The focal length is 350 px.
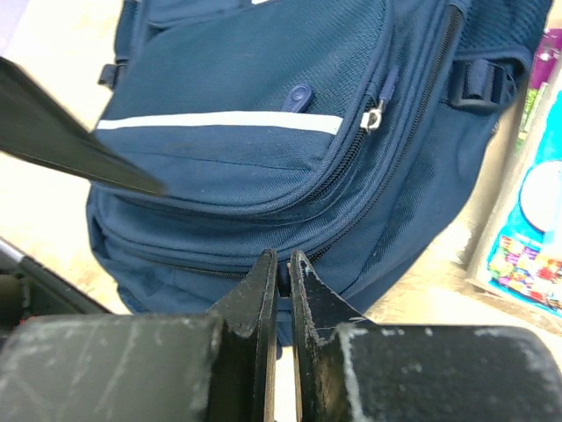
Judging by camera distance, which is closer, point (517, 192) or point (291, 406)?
point (517, 192)

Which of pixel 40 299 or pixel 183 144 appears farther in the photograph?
pixel 40 299

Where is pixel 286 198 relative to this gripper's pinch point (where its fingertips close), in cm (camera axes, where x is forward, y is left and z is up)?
(1.9, -0.1, 2.7)

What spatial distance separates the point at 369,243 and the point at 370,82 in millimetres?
82

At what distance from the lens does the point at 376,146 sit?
0.574 feet

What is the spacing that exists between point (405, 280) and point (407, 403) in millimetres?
260

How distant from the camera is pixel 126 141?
232 millimetres

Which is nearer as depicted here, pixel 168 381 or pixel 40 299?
pixel 168 381

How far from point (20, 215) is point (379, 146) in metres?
0.465

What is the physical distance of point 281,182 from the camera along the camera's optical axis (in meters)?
0.173

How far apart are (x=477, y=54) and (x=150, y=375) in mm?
252

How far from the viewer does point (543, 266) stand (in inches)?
7.91

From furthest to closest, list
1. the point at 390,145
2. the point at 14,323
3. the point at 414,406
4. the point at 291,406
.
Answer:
the point at 14,323
the point at 291,406
the point at 390,145
the point at 414,406

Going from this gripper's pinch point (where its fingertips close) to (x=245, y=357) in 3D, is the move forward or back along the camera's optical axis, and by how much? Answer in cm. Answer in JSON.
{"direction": "back", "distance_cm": 10.3}

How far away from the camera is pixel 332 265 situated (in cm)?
18.9

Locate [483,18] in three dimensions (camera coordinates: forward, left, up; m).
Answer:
(0.214, -0.123, 0.125)

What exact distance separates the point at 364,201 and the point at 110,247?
19.5 cm

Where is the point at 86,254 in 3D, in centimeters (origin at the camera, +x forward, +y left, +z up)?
(38.6, 22.7, -4.3)

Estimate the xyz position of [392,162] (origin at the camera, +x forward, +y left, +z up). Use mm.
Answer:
(173, -53, 27)

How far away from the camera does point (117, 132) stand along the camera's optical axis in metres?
0.242

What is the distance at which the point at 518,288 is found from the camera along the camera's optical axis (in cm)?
20.2

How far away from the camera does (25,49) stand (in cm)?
49.1

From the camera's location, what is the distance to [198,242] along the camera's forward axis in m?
0.201

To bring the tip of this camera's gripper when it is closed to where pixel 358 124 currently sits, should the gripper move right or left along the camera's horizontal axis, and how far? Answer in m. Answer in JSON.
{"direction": "right", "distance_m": 0.036}

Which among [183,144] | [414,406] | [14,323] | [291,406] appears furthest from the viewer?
[14,323]

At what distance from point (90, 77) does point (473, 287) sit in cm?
48.6

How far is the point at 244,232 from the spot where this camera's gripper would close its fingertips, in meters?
0.048
